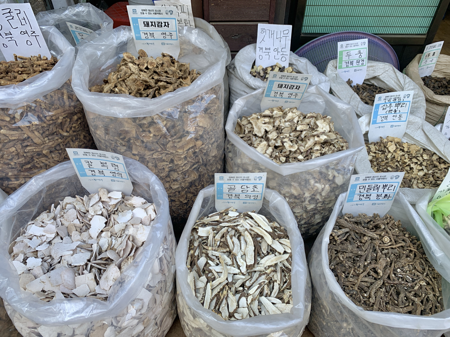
I'd like to know the width of the white plastic bag at [303, 176]. (in feet)
Answer:
about 1.5ft
what is distance of the purple plastic basket at [330, 49] to the camera
(in feet)
Answer:
about 5.7ft
How long is the purple plastic basket at [330, 49] physically? (in feet)
Answer:
about 1.4ft
Estimate depth: the white plastic bag at [303, 176]. (in feet)
Answer:
about 4.1ft
